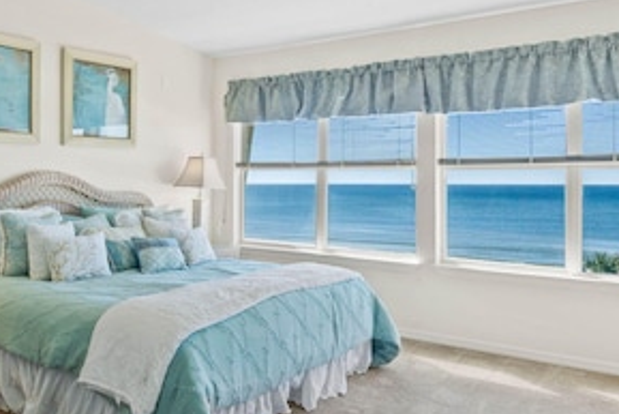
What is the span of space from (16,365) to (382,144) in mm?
3354

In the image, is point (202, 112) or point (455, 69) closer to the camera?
point (455, 69)

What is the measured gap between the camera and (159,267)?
156 inches

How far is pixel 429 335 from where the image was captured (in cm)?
499

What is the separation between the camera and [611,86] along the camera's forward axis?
14.1 feet

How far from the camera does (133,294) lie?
314 centimetres

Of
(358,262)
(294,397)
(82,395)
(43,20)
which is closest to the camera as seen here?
(82,395)

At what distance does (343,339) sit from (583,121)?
2.31 metres

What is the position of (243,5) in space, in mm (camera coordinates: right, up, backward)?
(-509, 1480, -4560)

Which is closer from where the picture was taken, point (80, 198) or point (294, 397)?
point (294, 397)

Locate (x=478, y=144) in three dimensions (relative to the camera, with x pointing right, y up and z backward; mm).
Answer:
(1214, 461, -4897)

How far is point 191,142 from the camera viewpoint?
19.0 feet

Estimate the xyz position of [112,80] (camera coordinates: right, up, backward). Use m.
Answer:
(-1.61, 1.03, -4.88)

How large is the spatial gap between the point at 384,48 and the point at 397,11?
50cm

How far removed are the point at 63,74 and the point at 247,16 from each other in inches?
58.2

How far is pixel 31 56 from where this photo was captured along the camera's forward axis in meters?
4.21

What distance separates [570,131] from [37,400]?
3.81 metres

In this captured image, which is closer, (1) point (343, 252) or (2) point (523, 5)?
(2) point (523, 5)

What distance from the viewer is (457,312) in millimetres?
4896

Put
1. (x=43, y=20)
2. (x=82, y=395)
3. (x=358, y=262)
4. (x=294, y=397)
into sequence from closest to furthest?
(x=82, y=395) → (x=294, y=397) → (x=43, y=20) → (x=358, y=262)

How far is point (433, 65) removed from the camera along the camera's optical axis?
4888 mm

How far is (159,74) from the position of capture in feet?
17.6

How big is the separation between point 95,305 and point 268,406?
103 centimetres
